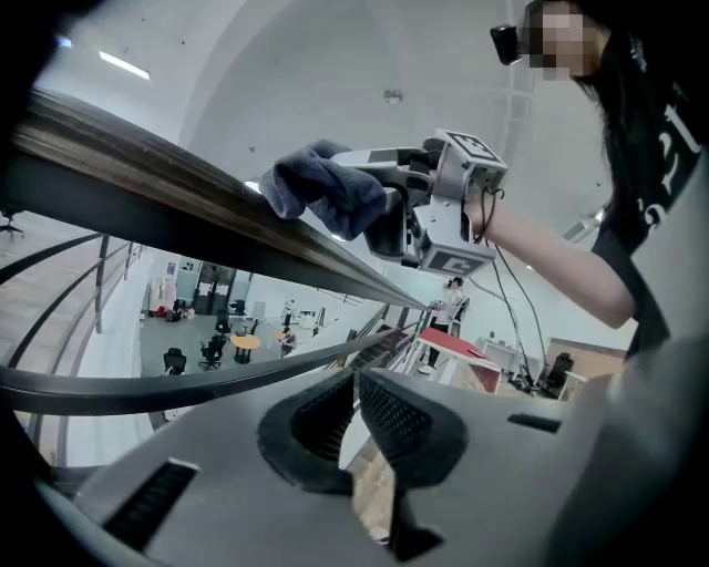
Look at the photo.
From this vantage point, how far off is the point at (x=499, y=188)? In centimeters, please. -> 14.4cm
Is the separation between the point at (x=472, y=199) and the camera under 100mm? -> no
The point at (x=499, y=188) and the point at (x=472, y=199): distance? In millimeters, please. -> 52mm
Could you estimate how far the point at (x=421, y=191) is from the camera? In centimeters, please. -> 14.7cm
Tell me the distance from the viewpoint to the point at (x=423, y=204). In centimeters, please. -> 15.0cm
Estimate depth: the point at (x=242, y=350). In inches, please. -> 202.5in
